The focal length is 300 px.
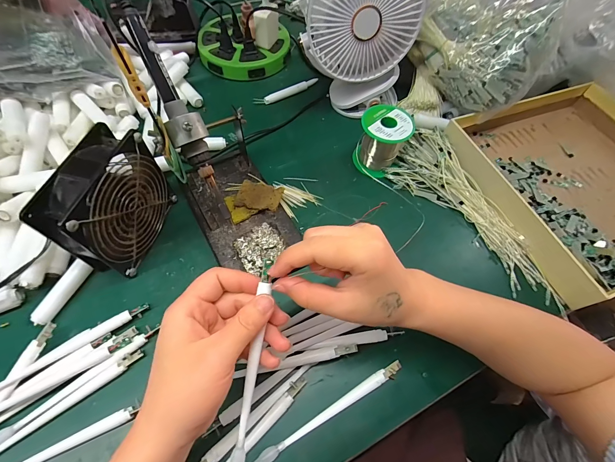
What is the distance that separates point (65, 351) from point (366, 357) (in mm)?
300

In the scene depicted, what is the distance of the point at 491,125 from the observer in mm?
499

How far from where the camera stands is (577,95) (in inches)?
19.96

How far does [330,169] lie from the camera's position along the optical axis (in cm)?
43.2

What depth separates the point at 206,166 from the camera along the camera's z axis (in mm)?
266

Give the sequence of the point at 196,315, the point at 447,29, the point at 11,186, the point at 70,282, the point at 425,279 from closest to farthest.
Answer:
the point at 196,315, the point at 425,279, the point at 70,282, the point at 11,186, the point at 447,29

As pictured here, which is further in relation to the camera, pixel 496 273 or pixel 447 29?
pixel 447 29

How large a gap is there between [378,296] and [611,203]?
55.4 cm

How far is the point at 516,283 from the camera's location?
35.6 centimetres

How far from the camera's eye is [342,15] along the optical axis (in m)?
0.38

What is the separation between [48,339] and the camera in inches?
11.48

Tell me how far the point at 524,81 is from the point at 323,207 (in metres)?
0.34

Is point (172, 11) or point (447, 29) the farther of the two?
point (172, 11)

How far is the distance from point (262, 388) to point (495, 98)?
481mm

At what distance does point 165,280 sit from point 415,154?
0.37 meters

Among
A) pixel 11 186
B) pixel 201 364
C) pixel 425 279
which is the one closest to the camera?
pixel 201 364

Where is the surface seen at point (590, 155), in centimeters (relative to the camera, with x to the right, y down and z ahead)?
(45.0, -12.0, 47.1)

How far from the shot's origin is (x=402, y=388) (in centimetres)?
29.8

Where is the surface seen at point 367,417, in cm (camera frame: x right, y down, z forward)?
(5.7, 17.8, 28.3)

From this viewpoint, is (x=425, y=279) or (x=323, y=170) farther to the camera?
(x=323, y=170)

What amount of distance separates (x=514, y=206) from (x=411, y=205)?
0.12 metres

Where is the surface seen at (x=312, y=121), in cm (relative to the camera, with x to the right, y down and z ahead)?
(0.7, -17.8, 48.4)

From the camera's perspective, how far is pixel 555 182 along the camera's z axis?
1.443ft
